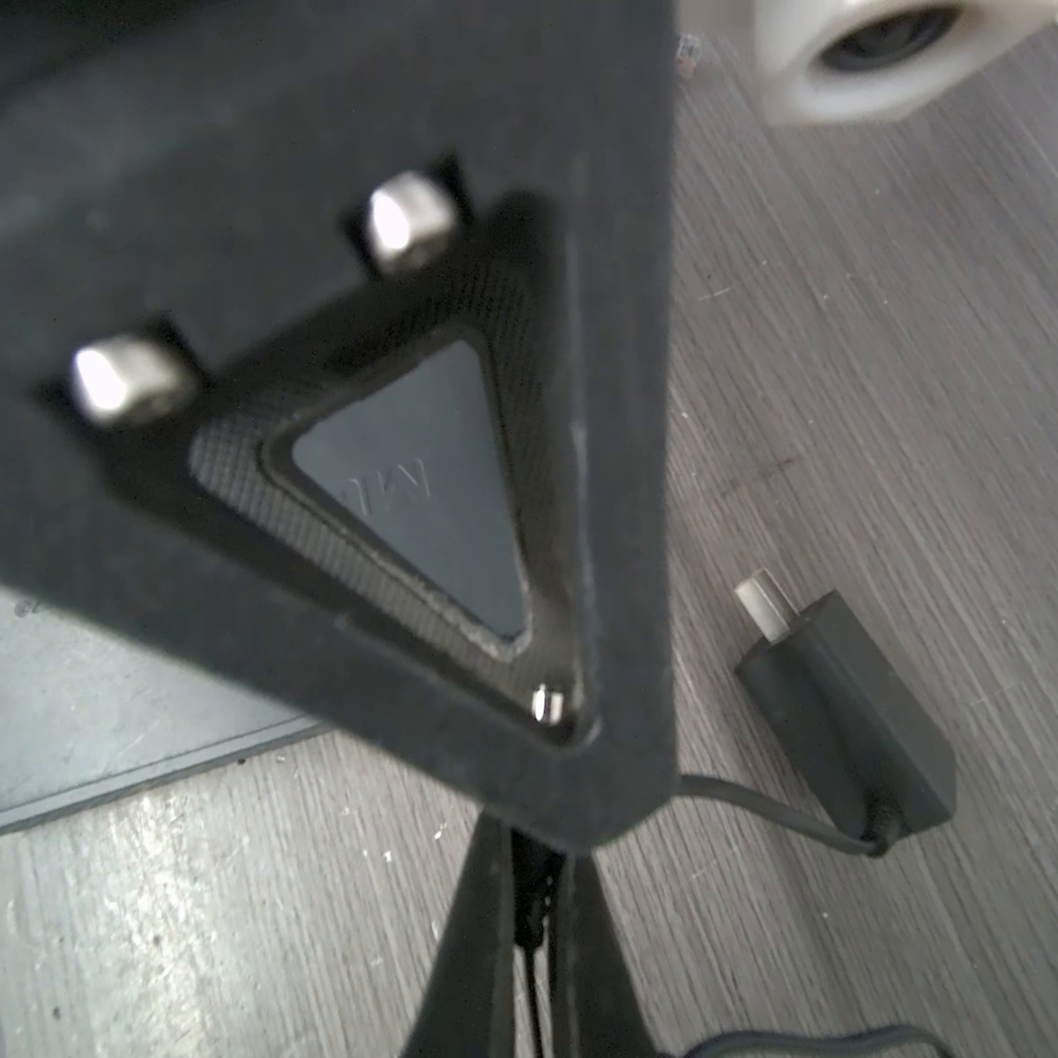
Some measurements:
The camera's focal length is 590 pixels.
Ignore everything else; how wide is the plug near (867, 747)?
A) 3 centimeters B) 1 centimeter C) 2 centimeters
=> A
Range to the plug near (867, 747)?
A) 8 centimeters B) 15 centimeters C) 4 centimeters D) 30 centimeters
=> B
